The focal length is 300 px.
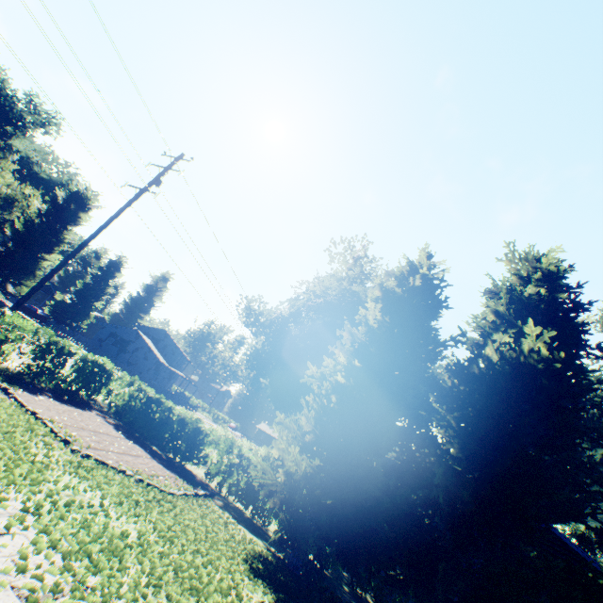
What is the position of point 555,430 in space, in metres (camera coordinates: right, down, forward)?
(7.50, 3.80, 8.91)

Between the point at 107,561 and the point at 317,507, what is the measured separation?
5.88 metres

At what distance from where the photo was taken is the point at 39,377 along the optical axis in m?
11.7

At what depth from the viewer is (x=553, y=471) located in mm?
7316

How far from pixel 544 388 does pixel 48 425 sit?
13497 millimetres

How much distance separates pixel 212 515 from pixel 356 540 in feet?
13.7

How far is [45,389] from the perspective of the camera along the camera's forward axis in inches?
458

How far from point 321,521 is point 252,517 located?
3869 millimetres

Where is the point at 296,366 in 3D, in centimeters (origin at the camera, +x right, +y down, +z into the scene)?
(-45, 561, 2620)

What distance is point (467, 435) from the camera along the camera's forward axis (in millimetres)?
8836

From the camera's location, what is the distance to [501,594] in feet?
22.5

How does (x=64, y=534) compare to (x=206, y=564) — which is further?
(x=206, y=564)

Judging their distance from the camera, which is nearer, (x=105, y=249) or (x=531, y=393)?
(x=531, y=393)

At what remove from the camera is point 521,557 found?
6602mm

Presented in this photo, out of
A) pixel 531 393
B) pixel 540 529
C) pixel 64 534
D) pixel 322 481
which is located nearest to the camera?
pixel 64 534

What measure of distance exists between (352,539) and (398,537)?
1.23m

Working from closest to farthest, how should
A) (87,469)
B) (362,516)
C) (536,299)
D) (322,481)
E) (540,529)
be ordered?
1. (87,469)
2. (362,516)
3. (322,481)
4. (536,299)
5. (540,529)

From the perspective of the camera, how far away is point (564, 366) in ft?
29.3

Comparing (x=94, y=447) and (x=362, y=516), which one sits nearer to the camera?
(x=362, y=516)

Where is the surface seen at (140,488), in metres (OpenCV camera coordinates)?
(-4.08, 4.75, 7.66)

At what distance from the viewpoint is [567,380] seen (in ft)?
29.6

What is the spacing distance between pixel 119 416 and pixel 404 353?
1305cm

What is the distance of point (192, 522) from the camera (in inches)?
299
